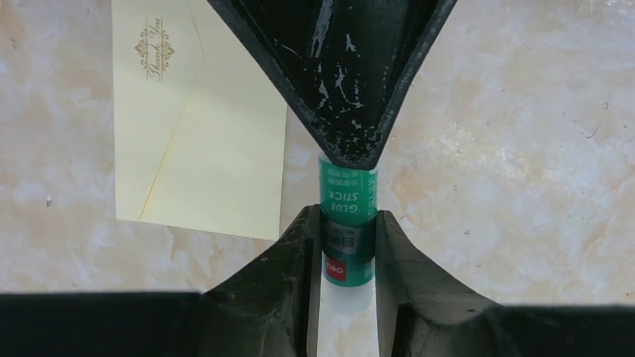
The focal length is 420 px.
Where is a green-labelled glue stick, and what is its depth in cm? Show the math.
Location: (347, 183)
Endpoints: (322, 221), (373, 221)
Size in pixels = 373 − 322 = 51 px
True size ≈ 1.7 cm
Distance from the camera = focal length × true size ÷ size in pixels = 420 × 1.7 ÷ 51 = 14.0 cm
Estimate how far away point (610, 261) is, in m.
0.245
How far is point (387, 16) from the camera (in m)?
0.089
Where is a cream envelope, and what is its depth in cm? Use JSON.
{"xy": [199, 101], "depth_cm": 25.2}
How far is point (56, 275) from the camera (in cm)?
29.4
